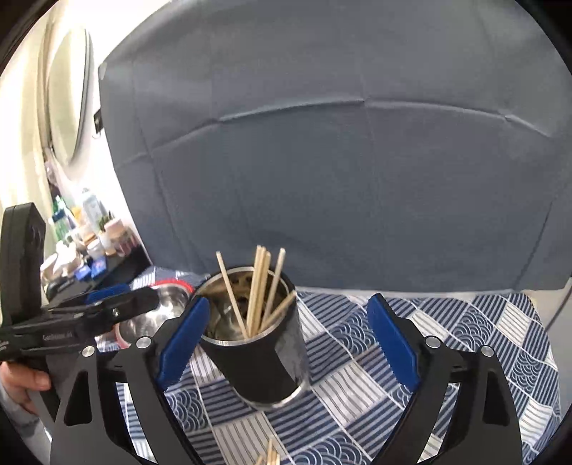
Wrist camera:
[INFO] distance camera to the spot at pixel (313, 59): 21 centimeters
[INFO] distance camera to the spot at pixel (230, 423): 21 centimeters
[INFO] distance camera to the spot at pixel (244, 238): 39 centimeters
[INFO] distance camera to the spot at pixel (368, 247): 32 centimeters
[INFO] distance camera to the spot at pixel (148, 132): 34 centimeters
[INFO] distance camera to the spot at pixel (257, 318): 20 centimeters
